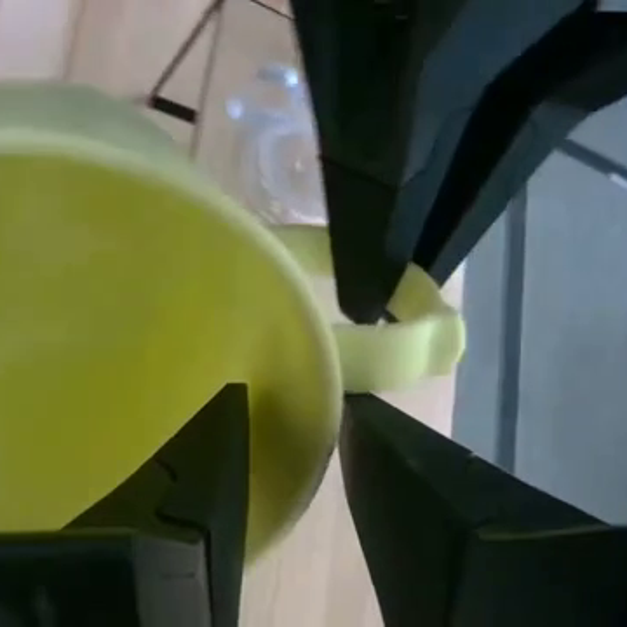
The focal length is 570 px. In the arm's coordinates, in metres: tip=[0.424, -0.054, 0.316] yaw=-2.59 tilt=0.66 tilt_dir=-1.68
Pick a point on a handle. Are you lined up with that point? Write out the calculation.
Handle: pixel (404, 350)
Spot straight below the gripper: (307, 407)
Offset right in the image ≈ 0.012 m
Offset up in the image ≈ 0.010 m
Image right, in the arm's axes = (cos(yaw), sin(yaw)) = (cos(-2.59), sin(-2.59)) = (-0.852, -0.524)
Image up, in the arm's axes = (-sin(yaw), cos(yaw)) = (0.524, -0.852)
Move = offset right * image right + offset up * image up = 0.012 * (-0.852, -0.524) + 0.010 * (0.524, -0.852) = (-0.005, -0.015) m
Goal = tip + move = (0.424, -0.054) + (-0.005, -0.015) = (0.419, -0.069) m
Length of the move = sqrt((-0.005)^2 + (-0.015)^2) = 0.016 m
Lined up (within 0.02 m)? 0.016 < 0.02, so yes
